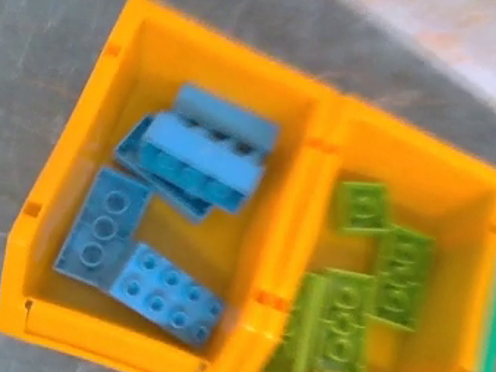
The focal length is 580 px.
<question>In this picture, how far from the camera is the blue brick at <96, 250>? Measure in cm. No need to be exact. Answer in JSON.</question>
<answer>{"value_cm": 31}</answer>
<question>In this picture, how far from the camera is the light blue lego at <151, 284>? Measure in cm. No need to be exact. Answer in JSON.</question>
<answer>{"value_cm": 31}</answer>
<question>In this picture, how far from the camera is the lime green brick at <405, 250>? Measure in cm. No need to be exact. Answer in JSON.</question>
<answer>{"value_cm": 38}</answer>
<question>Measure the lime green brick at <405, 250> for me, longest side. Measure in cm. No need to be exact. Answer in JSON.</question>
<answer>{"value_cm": 6}</answer>
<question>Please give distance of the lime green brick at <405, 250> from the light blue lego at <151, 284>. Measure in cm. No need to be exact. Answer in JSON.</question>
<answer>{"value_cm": 17}</answer>
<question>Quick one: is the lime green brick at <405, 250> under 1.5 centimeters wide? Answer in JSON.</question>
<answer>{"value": false}</answer>
